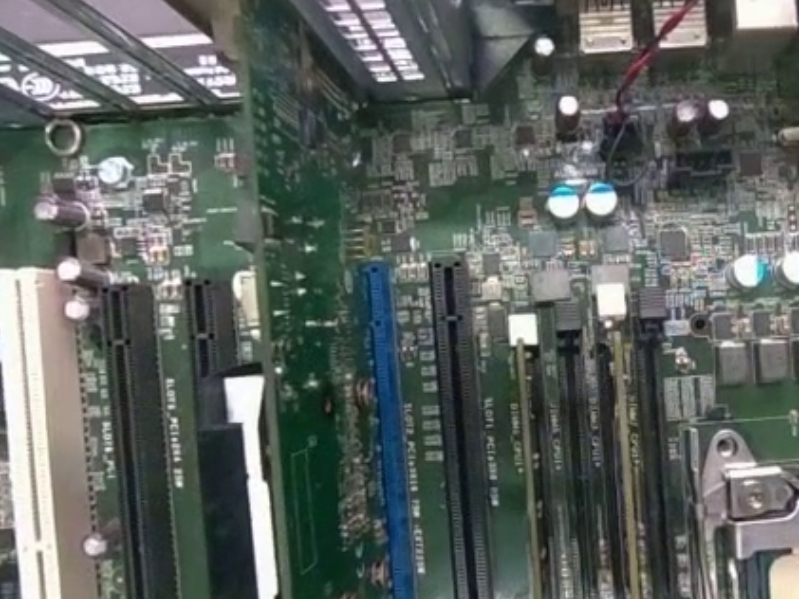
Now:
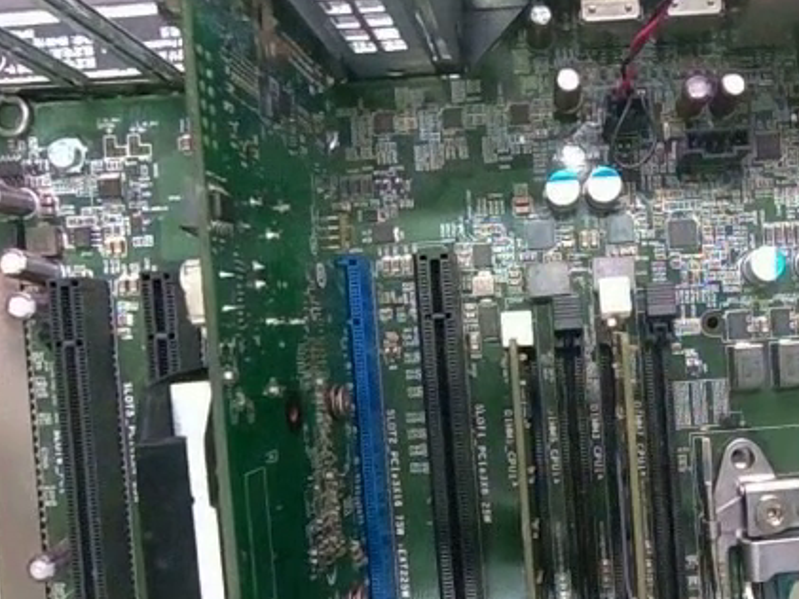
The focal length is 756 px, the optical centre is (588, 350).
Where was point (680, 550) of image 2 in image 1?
[670, 530]
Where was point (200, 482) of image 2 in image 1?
[254, 461]
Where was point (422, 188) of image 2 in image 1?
[436, 202]
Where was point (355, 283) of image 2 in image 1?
[377, 288]
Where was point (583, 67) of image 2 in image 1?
[582, 92]
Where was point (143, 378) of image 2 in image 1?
[185, 374]
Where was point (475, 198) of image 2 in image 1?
[484, 211]
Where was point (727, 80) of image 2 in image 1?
[713, 105]
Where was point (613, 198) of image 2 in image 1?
[610, 211]
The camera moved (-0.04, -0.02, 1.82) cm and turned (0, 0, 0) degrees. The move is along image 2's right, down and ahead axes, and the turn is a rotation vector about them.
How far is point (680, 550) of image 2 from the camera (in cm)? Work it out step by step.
Same point in image 1: (670, 530)
Lens distortion: small
Corrected for the turn = (670, 530) rotated by (0, 0, 0) degrees = (670, 530)
Disparity in y = 530 - 550 = -20 px
Pixels from centre = 530 - 350 = 180 px
Depth = (focal length × move down - pixels from centre × move ahead) / disparity = (756 × (-0.02) - 180 × 1.82) / (-20) = (-15.12 - 327.6) / (-20) = -342.72 / (-20) = 17.1 cm
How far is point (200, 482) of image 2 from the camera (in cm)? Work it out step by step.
Same point in image 1: (254, 461)
Lens distortion: small
Corrected for the turn = (254, 461) rotated by (0, 0, 0) degrees = (254, 461)
Disparity in x = 254 - 200 = 54 px
Pixels from centre = 254 - 588 = -334 px
Depth = (focal length × move right - pixels from centre × move ahead) / disparity = (756 × (-0.04) - (-334) × 1.82) / 54 = (-30.24 - (-607.88)) / 54 = 577.64 / 54 = 10.7 cm
